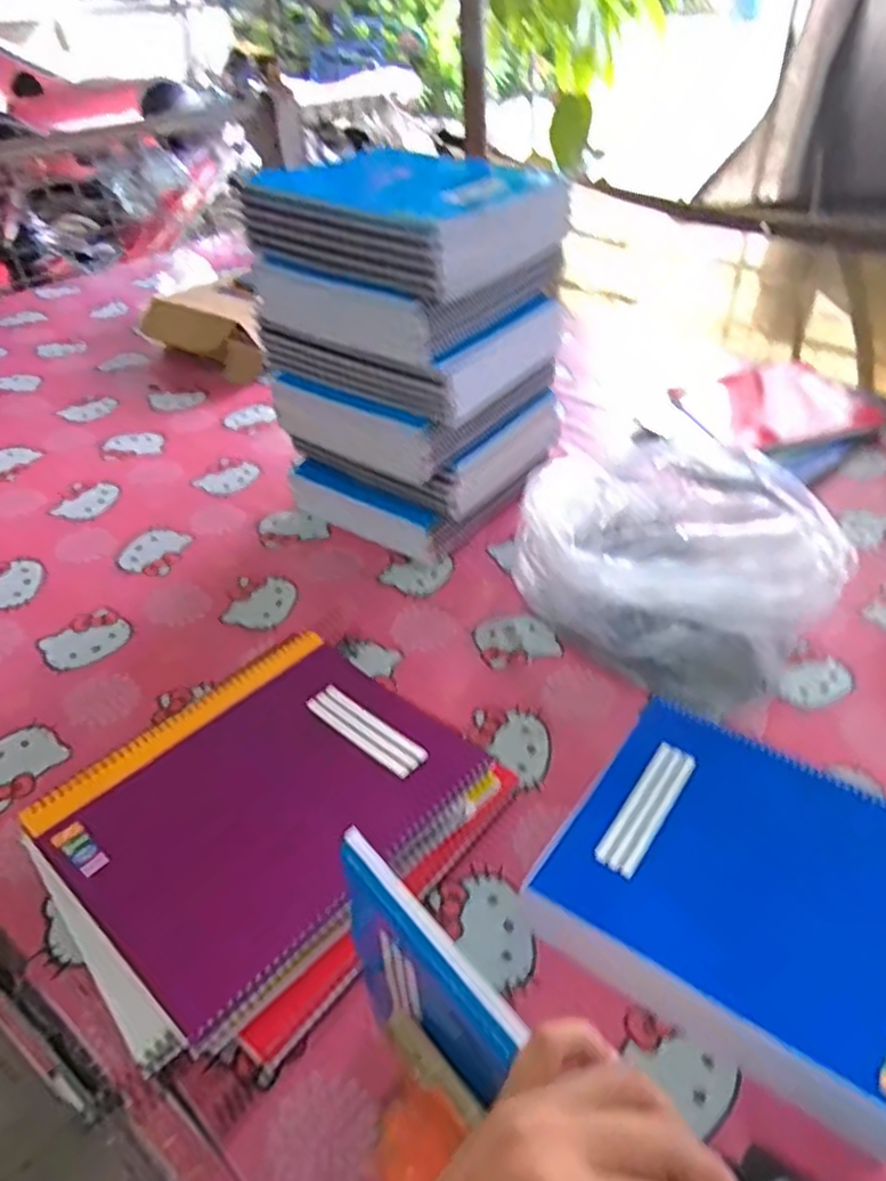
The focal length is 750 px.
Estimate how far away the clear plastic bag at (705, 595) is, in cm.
74.1
